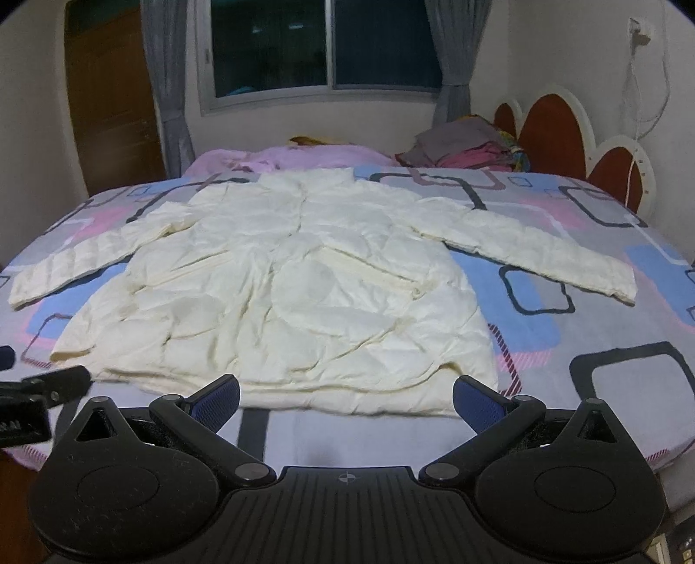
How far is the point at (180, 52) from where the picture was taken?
1448mm
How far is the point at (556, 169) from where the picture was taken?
1315mm
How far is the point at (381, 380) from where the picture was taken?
278mm
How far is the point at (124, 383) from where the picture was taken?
292mm
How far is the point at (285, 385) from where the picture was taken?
276mm
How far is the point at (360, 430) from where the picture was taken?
264mm
